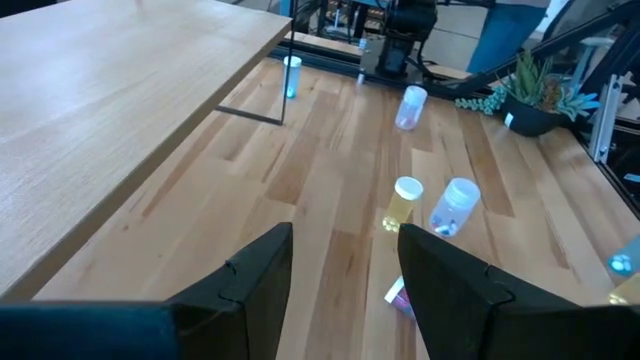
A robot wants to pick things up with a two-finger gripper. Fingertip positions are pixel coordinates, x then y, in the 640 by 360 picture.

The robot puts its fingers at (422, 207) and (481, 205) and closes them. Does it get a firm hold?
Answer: Yes

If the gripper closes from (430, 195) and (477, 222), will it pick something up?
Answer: Yes

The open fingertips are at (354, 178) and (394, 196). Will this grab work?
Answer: No

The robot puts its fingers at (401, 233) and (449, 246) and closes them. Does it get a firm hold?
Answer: No

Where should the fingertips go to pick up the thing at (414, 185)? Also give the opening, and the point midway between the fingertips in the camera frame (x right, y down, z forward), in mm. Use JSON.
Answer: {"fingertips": [[379, 197], [421, 216]], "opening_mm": 48, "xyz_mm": [82, 25, 339]}

